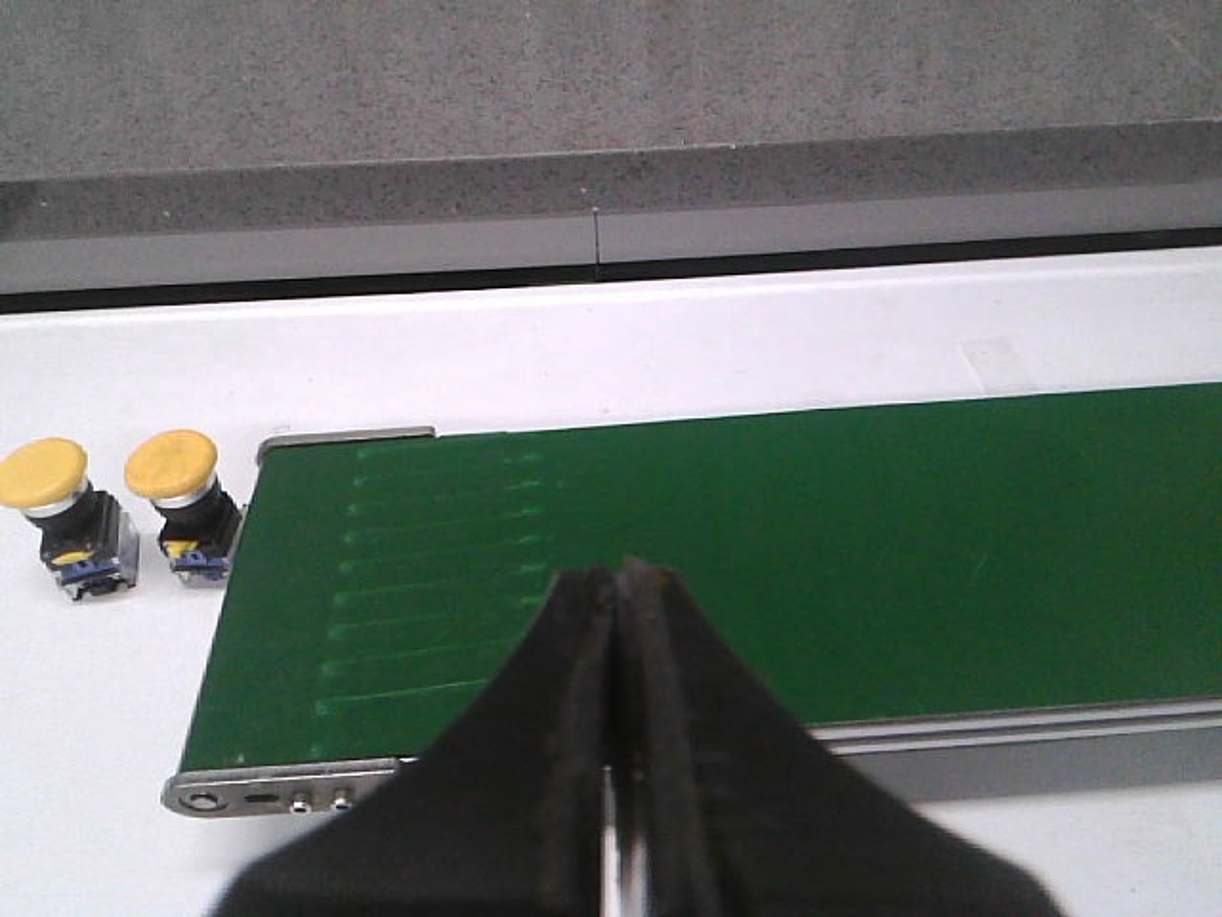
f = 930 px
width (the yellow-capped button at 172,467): 0.04 m
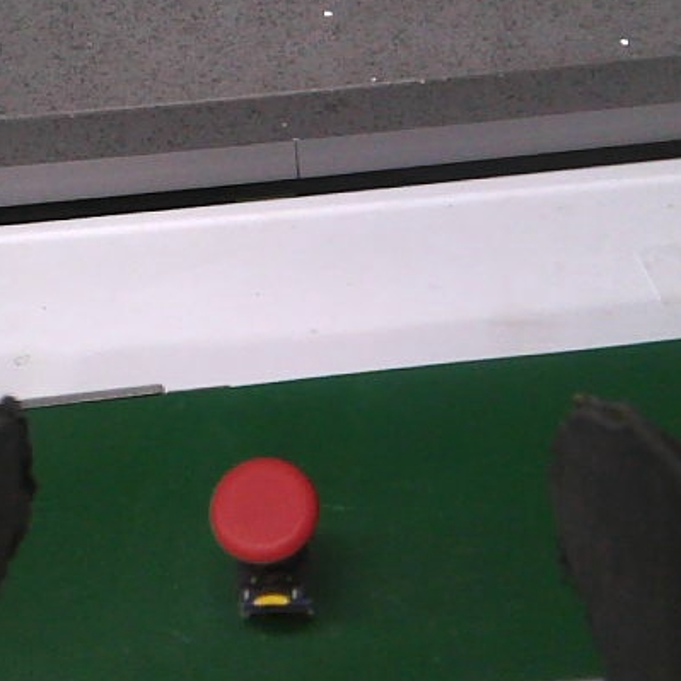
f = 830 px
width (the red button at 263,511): 0.04 m
